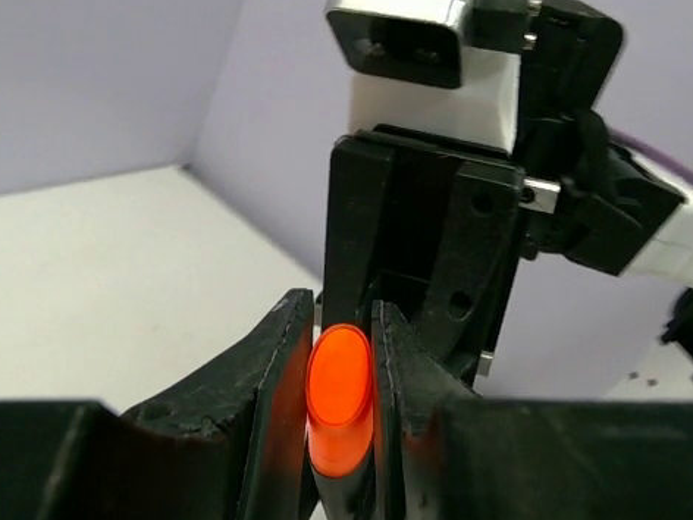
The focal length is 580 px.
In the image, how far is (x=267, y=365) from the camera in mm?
99

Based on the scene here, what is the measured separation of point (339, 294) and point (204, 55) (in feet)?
2.79

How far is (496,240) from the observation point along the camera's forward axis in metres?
0.18

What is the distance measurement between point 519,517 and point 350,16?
0.15 metres

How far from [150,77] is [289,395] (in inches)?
34.05

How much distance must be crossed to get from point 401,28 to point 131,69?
0.78m

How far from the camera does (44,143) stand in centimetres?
79.9

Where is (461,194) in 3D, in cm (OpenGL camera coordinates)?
(3.6, 2.0, -17.8)

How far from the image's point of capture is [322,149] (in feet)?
3.02

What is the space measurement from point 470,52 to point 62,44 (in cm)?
71.0

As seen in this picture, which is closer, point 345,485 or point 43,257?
point 345,485

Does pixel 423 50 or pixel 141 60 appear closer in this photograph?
pixel 423 50

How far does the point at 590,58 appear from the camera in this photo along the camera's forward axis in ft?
0.77

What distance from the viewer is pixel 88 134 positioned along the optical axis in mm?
849

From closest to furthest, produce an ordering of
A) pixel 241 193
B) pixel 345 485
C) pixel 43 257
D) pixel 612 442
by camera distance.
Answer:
pixel 612 442 → pixel 345 485 → pixel 43 257 → pixel 241 193

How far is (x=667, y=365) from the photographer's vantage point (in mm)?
463

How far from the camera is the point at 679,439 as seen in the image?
3.2 centimetres

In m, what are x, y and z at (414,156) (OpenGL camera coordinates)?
(0.022, 0.034, -0.187)

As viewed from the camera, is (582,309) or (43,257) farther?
(582,309)

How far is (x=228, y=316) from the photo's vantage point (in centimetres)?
76.0

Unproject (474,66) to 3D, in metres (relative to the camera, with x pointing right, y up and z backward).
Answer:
(0.040, 0.060, -0.176)

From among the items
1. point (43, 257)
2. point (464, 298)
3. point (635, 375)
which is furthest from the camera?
point (43, 257)

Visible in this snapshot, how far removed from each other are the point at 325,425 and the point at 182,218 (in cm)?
79.7
